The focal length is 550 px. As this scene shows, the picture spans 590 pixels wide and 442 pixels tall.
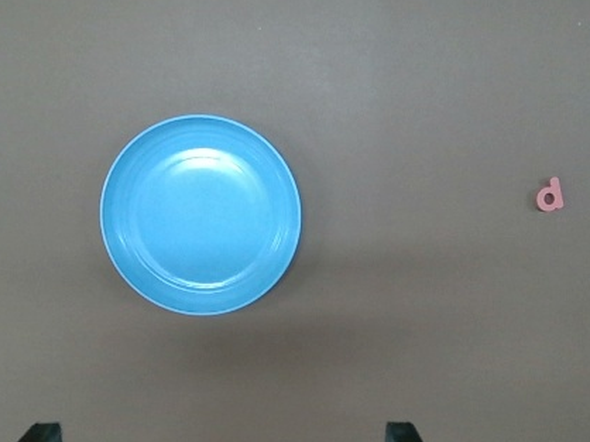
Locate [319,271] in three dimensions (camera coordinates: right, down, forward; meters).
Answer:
(0.024, 0.053, 0.567)

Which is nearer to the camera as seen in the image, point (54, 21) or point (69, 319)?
point (54, 21)

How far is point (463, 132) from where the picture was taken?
55.5 centimetres

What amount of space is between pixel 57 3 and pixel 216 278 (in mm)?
315

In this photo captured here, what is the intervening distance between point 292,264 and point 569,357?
307mm

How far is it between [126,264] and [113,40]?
0.22m

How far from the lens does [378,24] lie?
539 millimetres

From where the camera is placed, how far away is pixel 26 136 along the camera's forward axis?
538 mm

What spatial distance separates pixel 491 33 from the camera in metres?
0.54

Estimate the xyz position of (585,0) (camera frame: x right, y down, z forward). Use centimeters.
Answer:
(27.8, -21.1, 54.3)

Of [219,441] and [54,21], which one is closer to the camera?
[54,21]

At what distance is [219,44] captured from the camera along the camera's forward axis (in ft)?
1.75

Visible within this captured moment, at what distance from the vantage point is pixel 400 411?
58.8 cm

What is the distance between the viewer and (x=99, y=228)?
55.2cm

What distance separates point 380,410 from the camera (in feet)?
1.93

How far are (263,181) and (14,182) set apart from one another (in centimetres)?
25.6

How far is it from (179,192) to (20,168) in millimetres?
167

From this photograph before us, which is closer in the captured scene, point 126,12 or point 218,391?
point 126,12

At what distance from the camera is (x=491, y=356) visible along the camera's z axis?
0.58 metres

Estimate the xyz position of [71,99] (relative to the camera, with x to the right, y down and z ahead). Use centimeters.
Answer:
(-22.5, -12.2, 53.5)

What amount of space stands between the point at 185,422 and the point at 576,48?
551 millimetres
